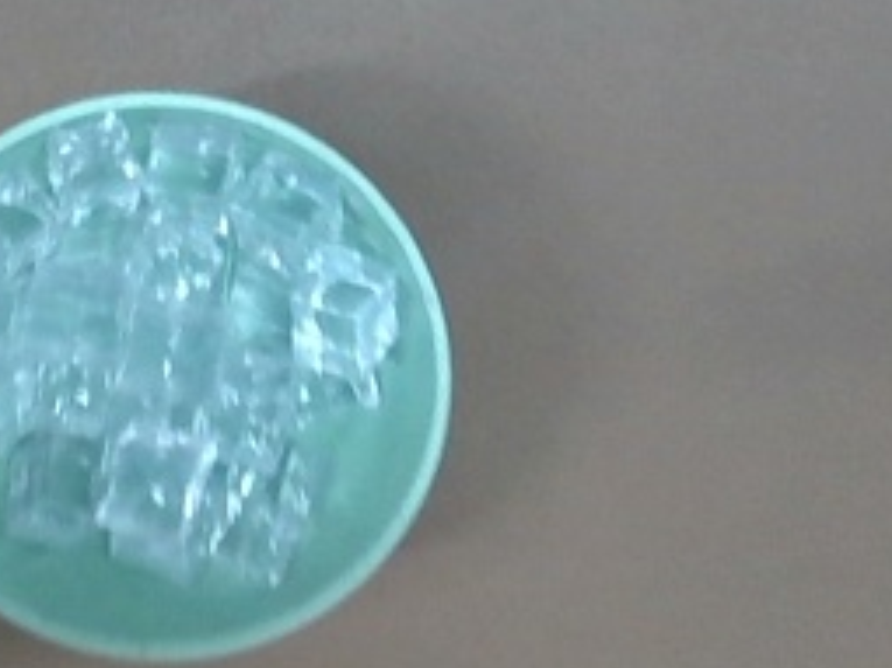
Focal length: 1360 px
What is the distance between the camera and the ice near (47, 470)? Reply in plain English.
The camera sees the ice near (47, 470) at a depth of 33.1 centimeters.

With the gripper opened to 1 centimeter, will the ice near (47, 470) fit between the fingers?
No

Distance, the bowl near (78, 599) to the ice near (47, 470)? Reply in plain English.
The direct distance between the bowl near (78, 599) and the ice near (47, 470) works out to 3.3 centimeters.

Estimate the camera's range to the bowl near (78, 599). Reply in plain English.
The camera is separated from the bowl near (78, 599) by 33.2 centimeters.

